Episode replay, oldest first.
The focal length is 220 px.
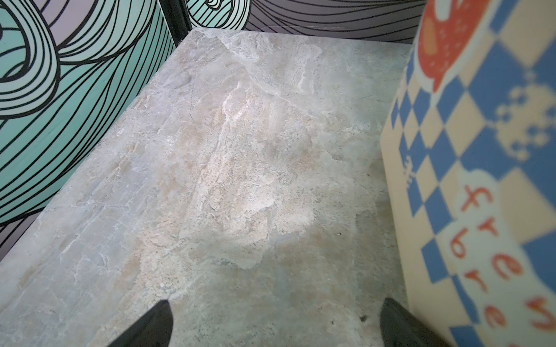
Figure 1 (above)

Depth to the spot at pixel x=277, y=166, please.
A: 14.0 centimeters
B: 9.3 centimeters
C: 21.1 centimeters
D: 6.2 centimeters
C
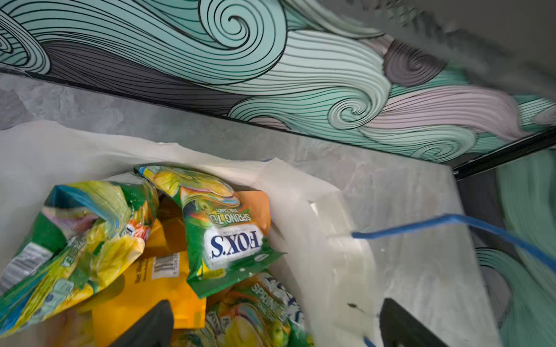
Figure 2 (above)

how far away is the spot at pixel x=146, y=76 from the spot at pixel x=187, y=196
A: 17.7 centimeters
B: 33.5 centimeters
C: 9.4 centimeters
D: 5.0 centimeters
B
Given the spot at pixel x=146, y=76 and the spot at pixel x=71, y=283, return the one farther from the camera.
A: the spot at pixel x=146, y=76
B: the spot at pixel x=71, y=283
A
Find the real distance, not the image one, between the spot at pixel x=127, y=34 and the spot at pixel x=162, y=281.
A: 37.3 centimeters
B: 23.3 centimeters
A
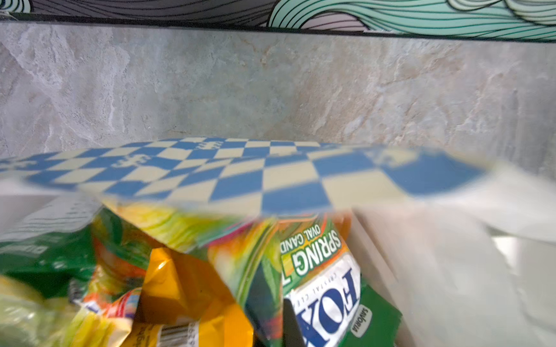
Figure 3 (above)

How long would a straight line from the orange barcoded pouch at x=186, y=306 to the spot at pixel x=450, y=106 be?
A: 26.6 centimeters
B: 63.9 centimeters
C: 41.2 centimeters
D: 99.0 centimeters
C
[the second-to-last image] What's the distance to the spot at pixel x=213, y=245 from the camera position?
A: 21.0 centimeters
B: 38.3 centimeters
A
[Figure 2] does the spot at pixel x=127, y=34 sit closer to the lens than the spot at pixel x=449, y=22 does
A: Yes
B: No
B
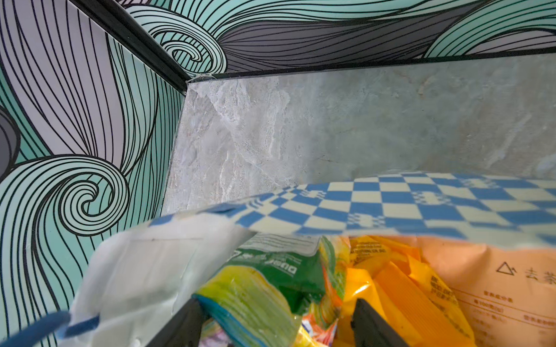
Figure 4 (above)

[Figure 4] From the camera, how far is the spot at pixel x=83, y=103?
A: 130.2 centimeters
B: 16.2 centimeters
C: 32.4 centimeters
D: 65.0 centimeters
C
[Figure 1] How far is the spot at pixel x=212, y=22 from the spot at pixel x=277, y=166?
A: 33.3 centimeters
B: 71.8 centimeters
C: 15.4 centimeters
A
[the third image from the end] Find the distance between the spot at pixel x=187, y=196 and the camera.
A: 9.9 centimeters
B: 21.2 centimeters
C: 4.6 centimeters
B
